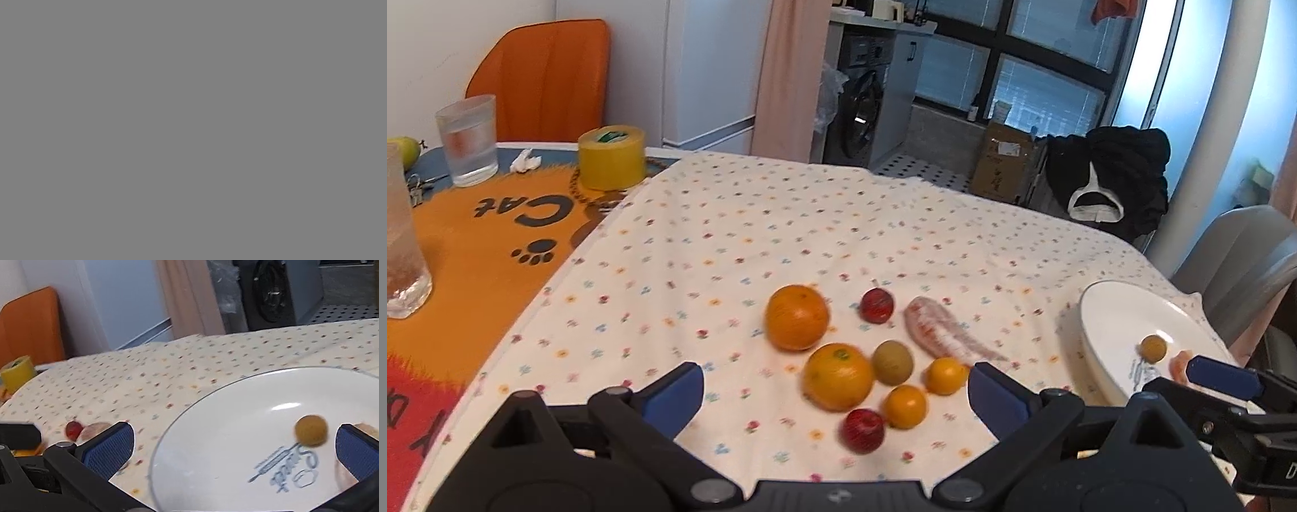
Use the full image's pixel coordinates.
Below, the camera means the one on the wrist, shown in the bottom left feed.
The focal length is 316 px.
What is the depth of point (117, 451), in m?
0.110
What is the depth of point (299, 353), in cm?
42.0
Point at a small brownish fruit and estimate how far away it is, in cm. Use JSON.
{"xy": [311, 431], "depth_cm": 24.4}
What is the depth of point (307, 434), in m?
0.245
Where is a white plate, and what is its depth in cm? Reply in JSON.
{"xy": [207, 409], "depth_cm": 28.6}
